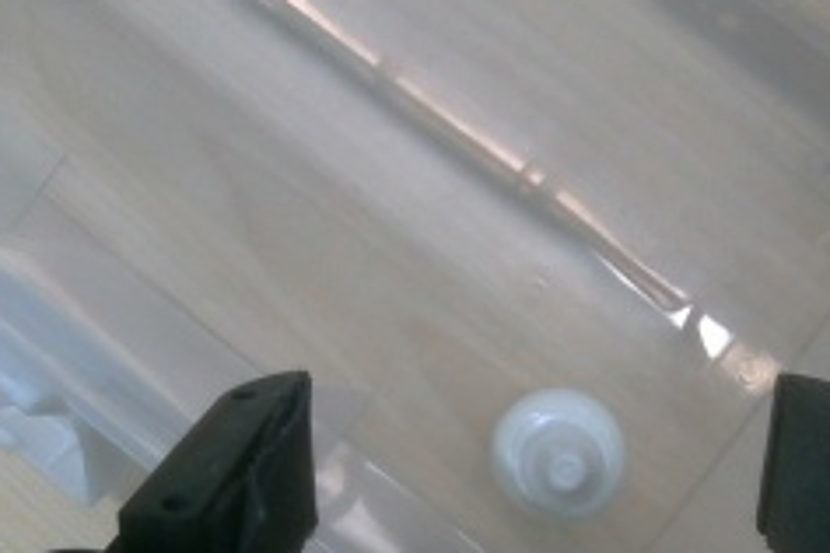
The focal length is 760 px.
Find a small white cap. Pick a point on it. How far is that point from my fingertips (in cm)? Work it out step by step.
Where the fingertips would meet: pixel (528, 415), depth ≈ 11.2 cm
Small white cap: pixel (558, 439), depth ≈ 22.5 cm
Forward = object depth − fingertip depth = 22.5 − 11.2 = 11.3 cm
Right of the fingertips ≈ 1.8 cm
Down from the fingertips ≈ 1.4 cm
Distance = √(forward² + right² + down²) = √(11.3² + 1.8² + 1.4²) = 11.5 cm
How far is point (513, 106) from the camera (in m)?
0.23
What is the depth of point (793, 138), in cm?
22.6
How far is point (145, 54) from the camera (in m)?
0.24
